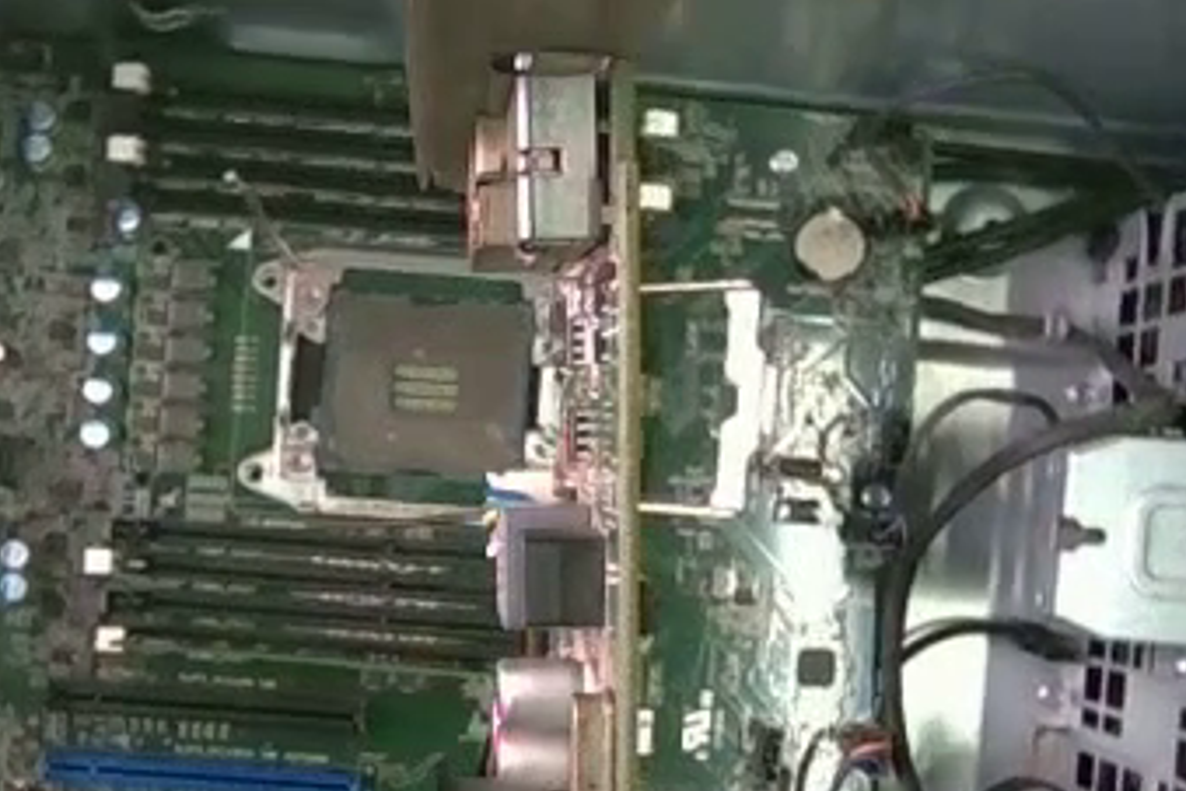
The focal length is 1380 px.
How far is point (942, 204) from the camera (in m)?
0.408
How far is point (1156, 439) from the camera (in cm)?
33.8
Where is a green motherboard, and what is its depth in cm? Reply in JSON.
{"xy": [222, 421], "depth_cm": 39.4}
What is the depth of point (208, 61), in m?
0.387
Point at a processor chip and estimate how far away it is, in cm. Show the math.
Pixel: (425, 397)
Edges: (323, 380), (528, 396)
Apparent size = sqrt((528 - 323)^2 + (396 - 380)^2) = 206 px
Actual size ≈ 5.9 cm
Distance from the camera = focal length * actual size / apparent size = 1380 * 5.9 / 206 = 39.5 cm
